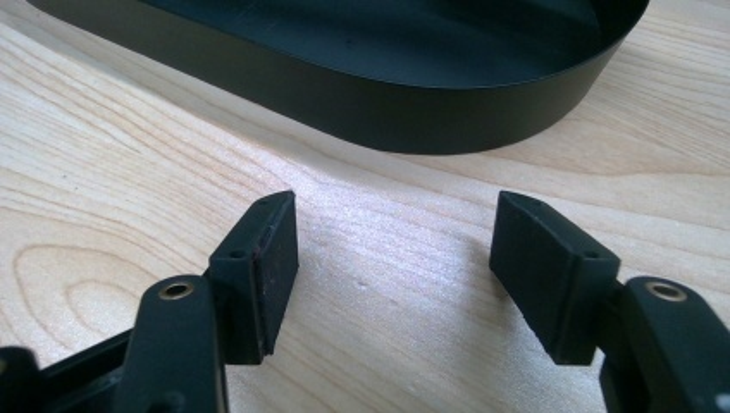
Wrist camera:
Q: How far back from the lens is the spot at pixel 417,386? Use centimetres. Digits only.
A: 9.2
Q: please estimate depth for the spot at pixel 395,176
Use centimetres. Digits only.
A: 12.2
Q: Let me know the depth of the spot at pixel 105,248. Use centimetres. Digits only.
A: 11.0
